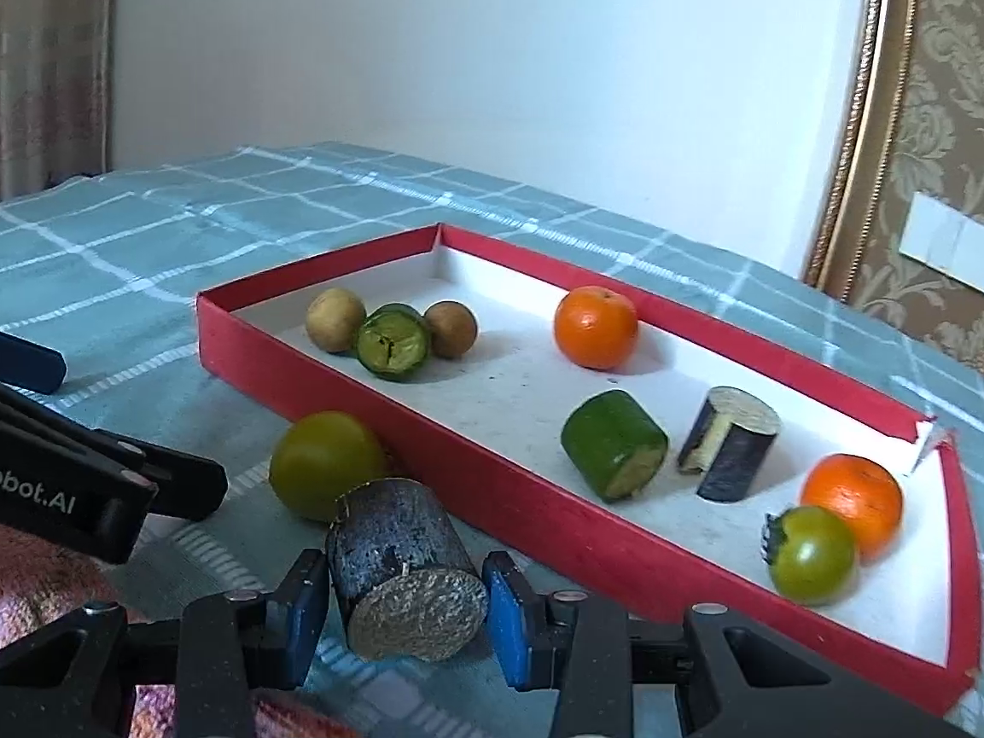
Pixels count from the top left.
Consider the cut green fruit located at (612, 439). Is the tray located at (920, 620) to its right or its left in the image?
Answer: right
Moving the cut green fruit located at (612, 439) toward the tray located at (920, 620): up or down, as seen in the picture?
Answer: down
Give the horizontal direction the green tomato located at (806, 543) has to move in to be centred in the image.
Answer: left
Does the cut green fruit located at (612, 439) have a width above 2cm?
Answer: yes
